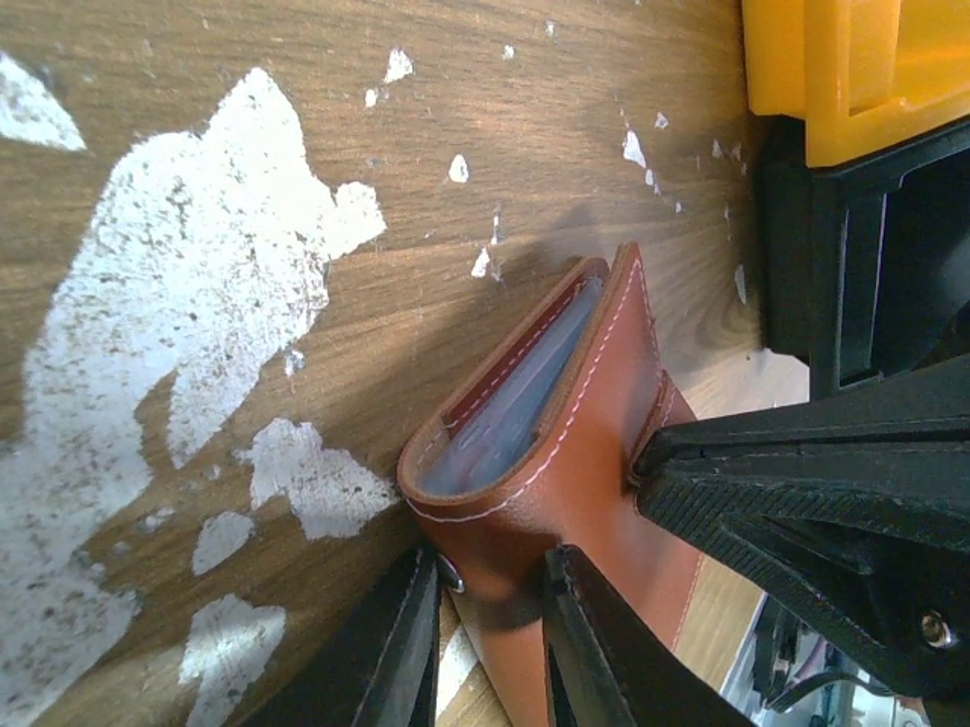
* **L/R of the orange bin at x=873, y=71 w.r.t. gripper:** Right.
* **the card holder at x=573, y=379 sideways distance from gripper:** Right 0.014 m.
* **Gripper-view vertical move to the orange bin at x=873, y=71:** Up.
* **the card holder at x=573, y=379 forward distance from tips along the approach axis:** 0.014 m.
